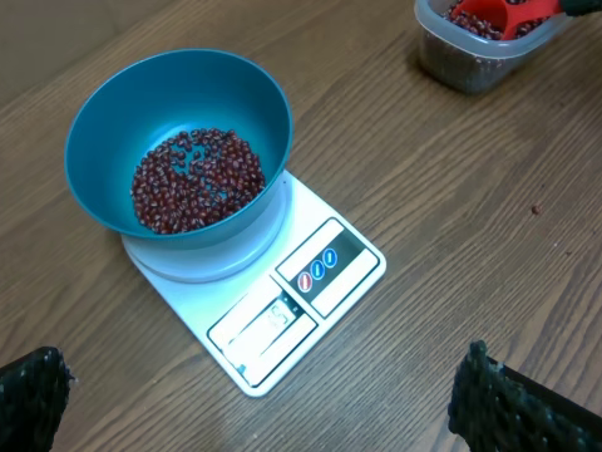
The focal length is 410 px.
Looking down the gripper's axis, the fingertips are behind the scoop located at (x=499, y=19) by 13.9 inches.
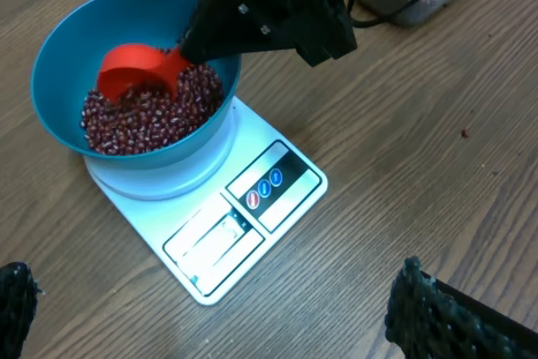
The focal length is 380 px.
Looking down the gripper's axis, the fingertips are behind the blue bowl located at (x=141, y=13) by 11.6 inches.
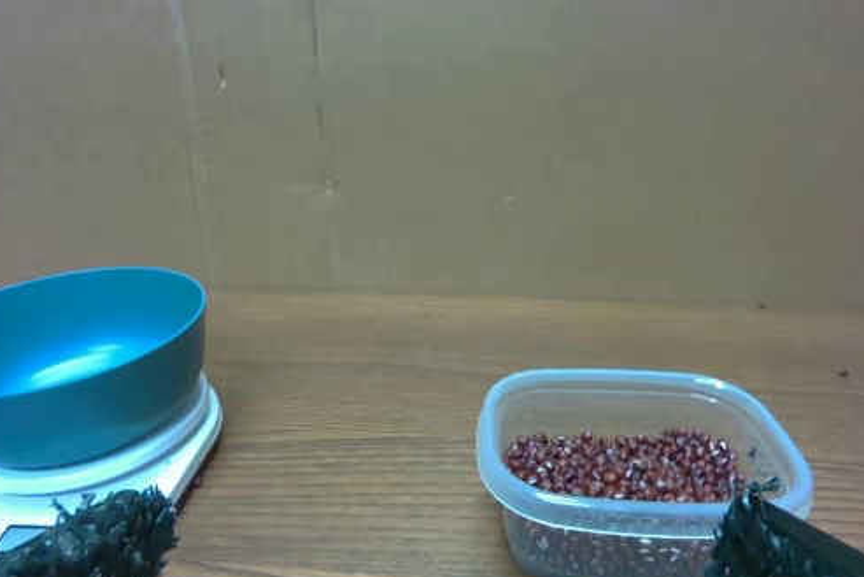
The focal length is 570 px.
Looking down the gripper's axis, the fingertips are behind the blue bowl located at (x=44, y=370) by 10.7 inches.
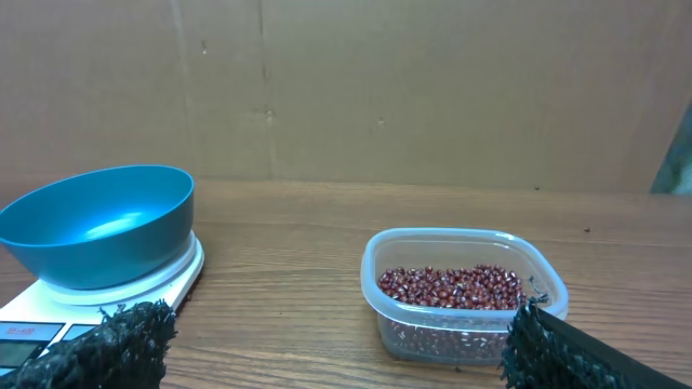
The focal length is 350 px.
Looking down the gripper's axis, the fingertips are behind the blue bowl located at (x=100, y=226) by 10.8 inches.
